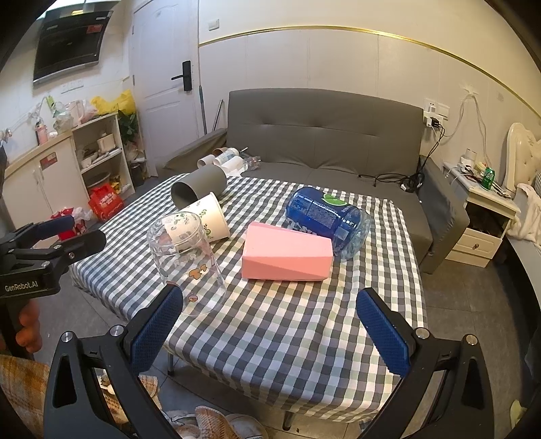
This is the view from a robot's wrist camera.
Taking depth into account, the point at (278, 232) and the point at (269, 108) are one hundred nine centimetres apart.
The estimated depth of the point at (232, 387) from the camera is eighteen centimetres.
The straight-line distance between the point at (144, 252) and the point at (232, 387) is twenty-four centimetres.
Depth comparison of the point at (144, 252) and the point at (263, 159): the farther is the point at (263, 159).
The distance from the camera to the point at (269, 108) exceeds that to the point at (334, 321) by eighty-seven centimetres.
